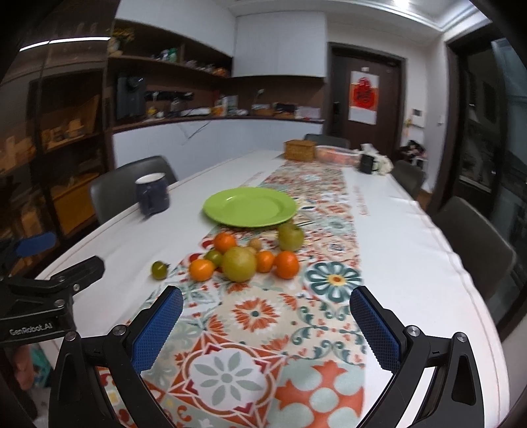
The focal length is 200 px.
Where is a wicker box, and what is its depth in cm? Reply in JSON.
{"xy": [297, 149], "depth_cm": 101.5}
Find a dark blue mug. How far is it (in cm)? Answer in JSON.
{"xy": [152, 186], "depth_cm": 42.2}
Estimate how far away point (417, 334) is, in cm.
5.8
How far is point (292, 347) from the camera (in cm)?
19.6
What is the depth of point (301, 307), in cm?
24.7
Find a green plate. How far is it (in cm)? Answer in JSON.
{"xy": [240, 207], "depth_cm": 48.8}
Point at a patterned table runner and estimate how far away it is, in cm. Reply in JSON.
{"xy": [269, 351], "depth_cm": 19.1}
